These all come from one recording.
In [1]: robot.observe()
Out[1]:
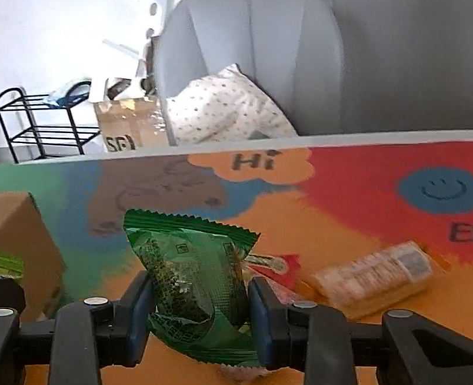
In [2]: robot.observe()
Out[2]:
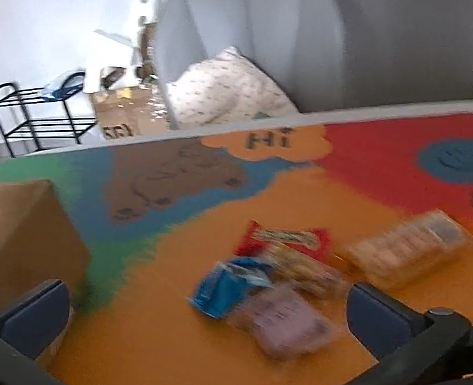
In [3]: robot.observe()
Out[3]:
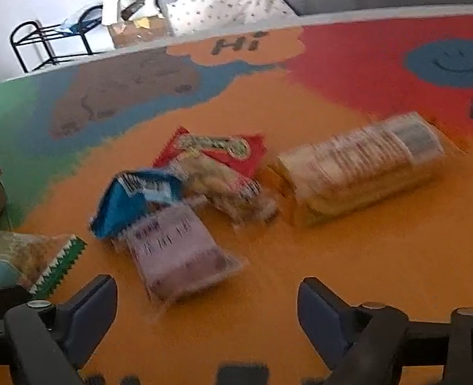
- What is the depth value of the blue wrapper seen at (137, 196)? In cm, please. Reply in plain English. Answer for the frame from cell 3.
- It's roughly 23.4 cm from the lens.
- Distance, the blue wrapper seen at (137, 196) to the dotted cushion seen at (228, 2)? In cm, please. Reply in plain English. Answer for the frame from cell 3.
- About 77.0 cm.
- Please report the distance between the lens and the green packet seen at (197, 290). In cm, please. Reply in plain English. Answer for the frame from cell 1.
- 12.8 cm.
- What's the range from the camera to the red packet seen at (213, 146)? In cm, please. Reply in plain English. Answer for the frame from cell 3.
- 26.2 cm.
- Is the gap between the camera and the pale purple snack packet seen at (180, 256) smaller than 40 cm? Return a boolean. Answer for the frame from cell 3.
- True
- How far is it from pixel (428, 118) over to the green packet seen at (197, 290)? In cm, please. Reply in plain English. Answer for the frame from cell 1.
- About 209.1 cm apart.
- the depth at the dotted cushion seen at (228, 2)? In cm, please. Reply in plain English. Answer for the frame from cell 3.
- The camera is 88.5 cm from the dotted cushion seen at (228, 2).
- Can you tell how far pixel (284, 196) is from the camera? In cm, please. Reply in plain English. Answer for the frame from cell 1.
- The camera is 45.2 cm from pixel (284, 196).
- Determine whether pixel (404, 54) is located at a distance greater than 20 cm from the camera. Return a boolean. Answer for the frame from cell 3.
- True
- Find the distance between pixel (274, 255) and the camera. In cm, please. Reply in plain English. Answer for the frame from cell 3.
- About 21.5 cm from the camera.
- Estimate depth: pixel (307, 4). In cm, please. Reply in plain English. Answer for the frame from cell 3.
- Approximately 91.7 cm.
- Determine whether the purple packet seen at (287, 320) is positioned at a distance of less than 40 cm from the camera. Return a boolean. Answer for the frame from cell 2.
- True
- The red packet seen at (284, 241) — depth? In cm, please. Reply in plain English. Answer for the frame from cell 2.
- Depth: 33.0 cm.
